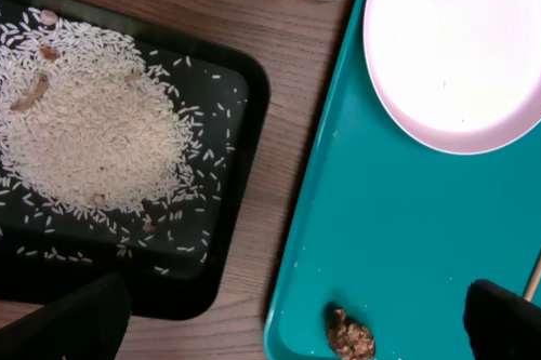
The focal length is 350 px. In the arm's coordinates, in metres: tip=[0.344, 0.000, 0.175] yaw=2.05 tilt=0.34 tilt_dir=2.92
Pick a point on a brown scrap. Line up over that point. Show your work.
Brown scrap: pixel (20, 106)
Spot straight below the gripper: (249, 174)
Gap right in the image ≈ -0.145 m
Gap up in the image ≈ 0.045 m
Image right, in the arm's axes = (cos(yaw), sin(yaw)) = (cos(2.05), sin(2.05)) = (-0.461, 0.887)
Image up, in the arm's axes = (-sin(yaw), cos(yaw)) = (-0.887, -0.461)
Move = gap right × image right + gap up × image up = -0.145 × (-0.461, 0.887) + 0.045 × (-0.887, -0.461) = (0.027, -0.149) m
New position = tip + move = (0.344, 0.000) + (0.027, -0.149) = (0.371, -0.149) m
Length of the move = √(0.027² + (-0.149)²) = 0.151 m
Lined up to begin with (within 0.02 m)? 0.151 ≥ 0.02, so no
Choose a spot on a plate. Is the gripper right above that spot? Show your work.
Plate: pixel (474, 36)
Spot straight below the gripper: (249, 174)
Gap right in the image ≈ 0.182 m
Gap up in the image ≈ 0.101 m
Image right, in the arm's axes = (cos(yaw), sin(yaw)) = (cos(2.05), sin(2.05)) = (-0.461, 0.887)
Image up, in the arm's axes = (-sin(yaw), cos(yaw)) = (-0.887, -0.461)
Move = gap right × image right + gap up × image up = 0.182 × (-0.461, 0.887) + 0.101 × (-0.887, -0.461) = (-0.173, 0.115) m
New position = tip + move = (0.344, 0.000) + (-0.173, 0.115) = (0.171, 0.115) m
Length of the move = √((-0.173)² + 0.115²) = 0.208 m
Lined up (within 0.02 m)? 0.208 ≥ 0.02, so no
